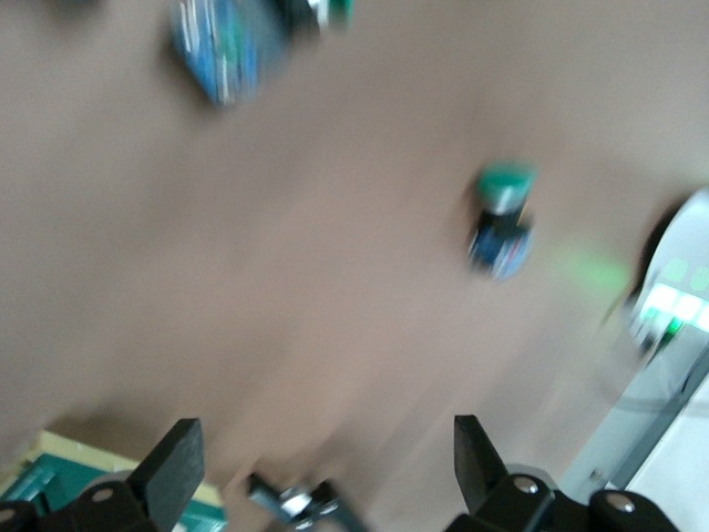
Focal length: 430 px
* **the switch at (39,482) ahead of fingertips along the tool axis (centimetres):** 3.4
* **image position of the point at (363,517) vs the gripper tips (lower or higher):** lower
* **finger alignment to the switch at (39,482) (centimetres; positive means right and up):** [-14.0, -4.7]
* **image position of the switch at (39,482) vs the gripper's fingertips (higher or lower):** lower
